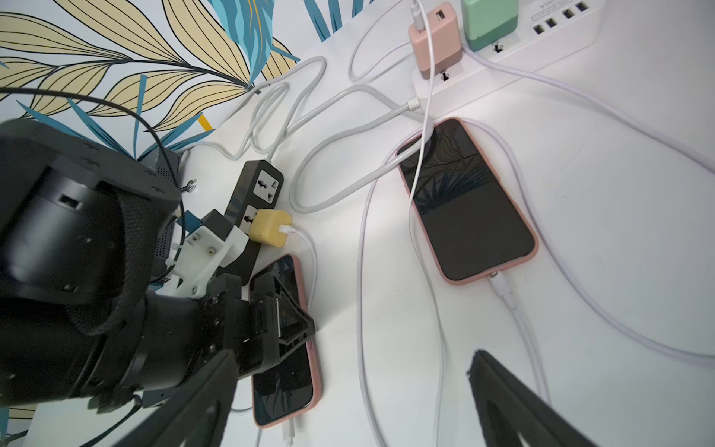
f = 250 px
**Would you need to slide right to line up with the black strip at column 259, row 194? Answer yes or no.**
No

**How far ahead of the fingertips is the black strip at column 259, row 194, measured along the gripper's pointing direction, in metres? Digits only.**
0.252

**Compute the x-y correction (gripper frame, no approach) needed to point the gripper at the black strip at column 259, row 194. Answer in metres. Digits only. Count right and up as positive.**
-0.126, -0.033

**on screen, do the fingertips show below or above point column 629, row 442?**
Above

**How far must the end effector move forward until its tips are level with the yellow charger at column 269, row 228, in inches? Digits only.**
8.1

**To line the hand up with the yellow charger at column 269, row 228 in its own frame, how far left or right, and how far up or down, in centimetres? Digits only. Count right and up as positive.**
-10.3, -5.7

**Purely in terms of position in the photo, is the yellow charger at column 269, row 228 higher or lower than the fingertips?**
Higher

